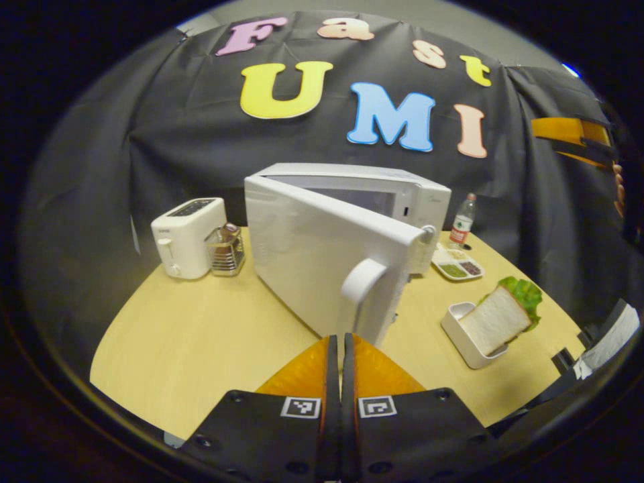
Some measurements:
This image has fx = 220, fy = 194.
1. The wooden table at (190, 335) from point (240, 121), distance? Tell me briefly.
Close to 75cm.
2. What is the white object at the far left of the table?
It is a white toaster.
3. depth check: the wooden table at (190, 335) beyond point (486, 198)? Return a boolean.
false
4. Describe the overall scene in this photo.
A gripper with orange fingers reaches over a light wooden table holding kitchen items, including a large white appliance with its door open, bread and leafy greens. Behind the table hangs a dark cloth decorated with large colourful letters.
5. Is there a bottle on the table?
Yes, there is.
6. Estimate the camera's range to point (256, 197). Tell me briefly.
About 36cm.
